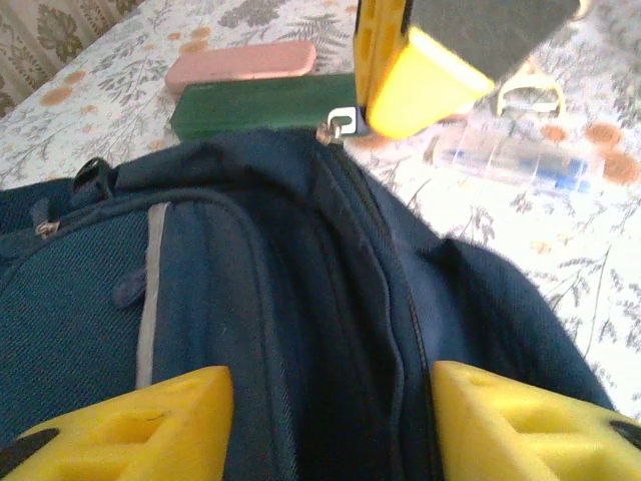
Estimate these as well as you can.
Query: So how far away from us is the green box at pixel 266,104 in this picture?
Result: 37.6 centimeters
Query: Camera distance of the pink case at pixel 240,67?
Result: 41.4 centimeters
Query: Determine whether the spot at pixel 442,60 is located at a distance greater than 6 centimeters from the camera. Return a boolean.
Result: True
